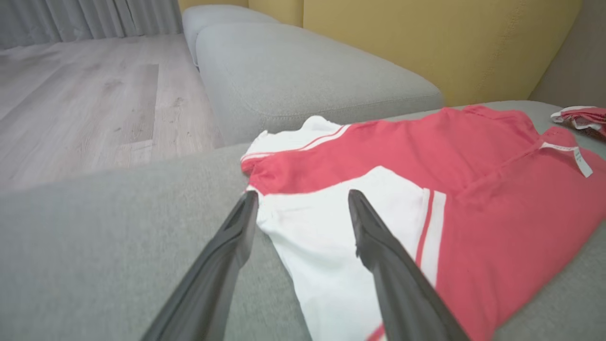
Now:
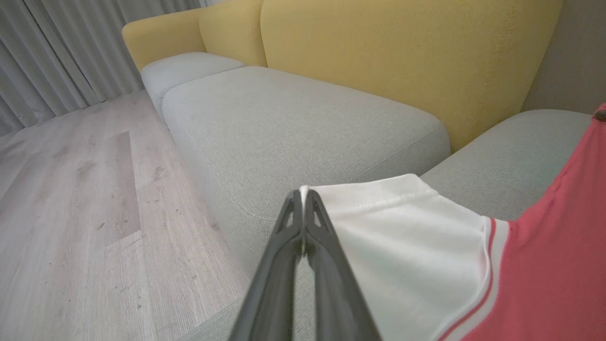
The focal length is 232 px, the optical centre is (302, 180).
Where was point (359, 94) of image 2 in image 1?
[376, 59]
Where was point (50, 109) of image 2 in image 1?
[90, 30]
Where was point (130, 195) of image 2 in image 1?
[149, 113]
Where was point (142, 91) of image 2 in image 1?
[179, 34]
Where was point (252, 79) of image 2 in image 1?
[285, 31]
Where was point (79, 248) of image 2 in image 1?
[95, 142]
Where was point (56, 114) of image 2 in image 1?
[93, 37]
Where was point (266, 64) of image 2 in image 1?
[301, 25]
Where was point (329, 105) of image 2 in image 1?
[346, 57]
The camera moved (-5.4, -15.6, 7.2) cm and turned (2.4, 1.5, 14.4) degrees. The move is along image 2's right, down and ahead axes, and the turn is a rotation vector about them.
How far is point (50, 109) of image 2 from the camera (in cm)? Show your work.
Same point in image 1: (90, 30)
Lens distortion: too large to triangulate
Estimated depth ≈ 230.8 cm
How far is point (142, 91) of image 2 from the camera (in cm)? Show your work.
Same point in image 1: (179, 34)
Lens distortion: small
Corrected for the turn = (179, 34) rotated by (-2.4, -1.5, -14.4) degrees = (143, 80)
Disparity in y = 80 − 91 = -11 px
Pixels from centre = 80 − 180 = -100 px
Depth = (focal length × move down − pixels from centre × move ahead) / disparity = (232 × (-15.6) − (-100) × 7.2) / (-11) = (-3619.2 − (-720)) / (-11) = -2899.2 / (-11) = 263.6 cm
